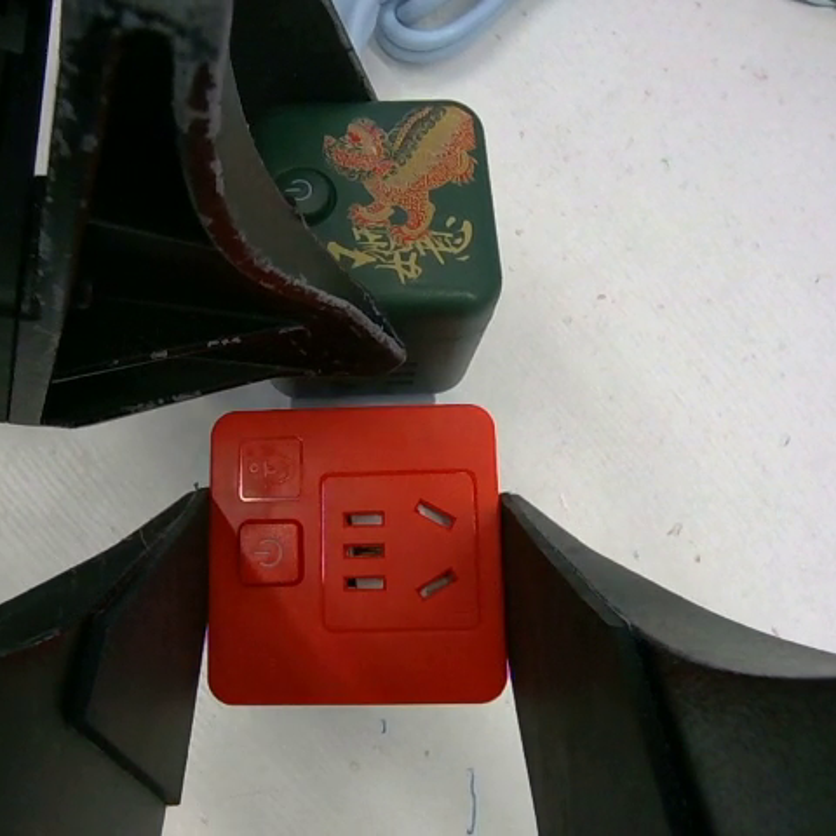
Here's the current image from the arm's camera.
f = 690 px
Question: Which of the dark green cube adapter at pixel (385,178) or the red cube socket adapter at pixel (357,573) leaves more empty space between itself and the top of the image?
Answer: the red cube socket adapter

Question: In pixel coordinates with the origin at the top-left and y increasing downward, which has the smaller y value: the red cube socket adapter at pixel (357,573) or the dark green cube adapter at pixel (385,178)?
Answer: the dark green cube adapter

